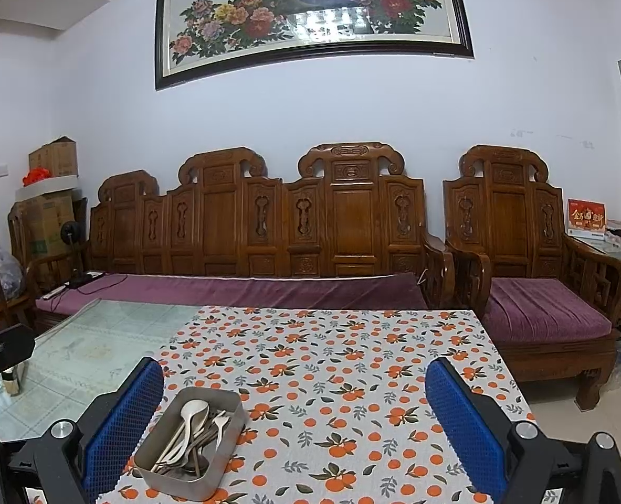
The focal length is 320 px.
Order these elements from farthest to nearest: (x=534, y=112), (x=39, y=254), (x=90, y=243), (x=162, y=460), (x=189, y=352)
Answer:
1. (x=90, y=243)
2. (x=39, y=254)
3. (x=534, y=112)
4. (x=189, y=352)
5. (x=162, y=460)

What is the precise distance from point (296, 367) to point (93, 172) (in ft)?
6.930

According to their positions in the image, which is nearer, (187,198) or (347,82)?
(347,82)

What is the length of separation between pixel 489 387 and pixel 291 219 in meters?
1.248

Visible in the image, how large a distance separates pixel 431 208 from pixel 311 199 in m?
0.606

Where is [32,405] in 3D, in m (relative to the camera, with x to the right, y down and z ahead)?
(-0.637, 0.343, 0.469)

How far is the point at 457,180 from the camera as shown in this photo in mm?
1452

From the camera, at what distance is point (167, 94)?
1.660 metres

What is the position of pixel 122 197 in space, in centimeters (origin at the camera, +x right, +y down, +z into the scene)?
(-120.7, -36.8, 182.3)

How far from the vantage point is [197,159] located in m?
1.689

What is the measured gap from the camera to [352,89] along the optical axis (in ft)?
4.874

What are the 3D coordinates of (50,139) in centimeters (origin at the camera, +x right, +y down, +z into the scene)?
(-210.5, -97.4, 190.1)

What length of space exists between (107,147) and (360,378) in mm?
2145

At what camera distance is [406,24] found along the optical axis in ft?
4.350

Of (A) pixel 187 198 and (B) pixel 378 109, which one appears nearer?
(B) pixel 378 109

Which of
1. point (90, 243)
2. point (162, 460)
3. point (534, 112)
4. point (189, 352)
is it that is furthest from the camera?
point (90, 243)

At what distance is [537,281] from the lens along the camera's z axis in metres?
1.282

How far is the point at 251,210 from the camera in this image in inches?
65.15

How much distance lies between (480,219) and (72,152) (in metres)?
2.680

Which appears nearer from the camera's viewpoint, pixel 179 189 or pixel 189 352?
pixel 189 352

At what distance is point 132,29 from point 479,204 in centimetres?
241.1

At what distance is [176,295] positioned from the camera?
141.1 cm

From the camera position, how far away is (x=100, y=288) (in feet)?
5.083
